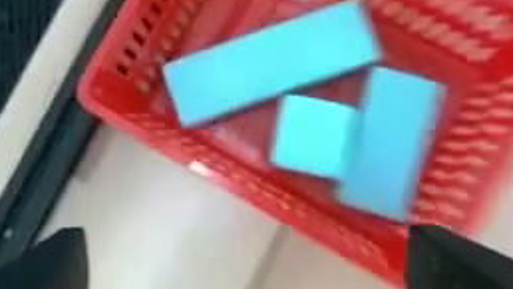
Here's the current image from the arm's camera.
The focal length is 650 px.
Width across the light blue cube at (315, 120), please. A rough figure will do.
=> 3 centimeters.
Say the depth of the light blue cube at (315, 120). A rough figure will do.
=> 26 centimeters.
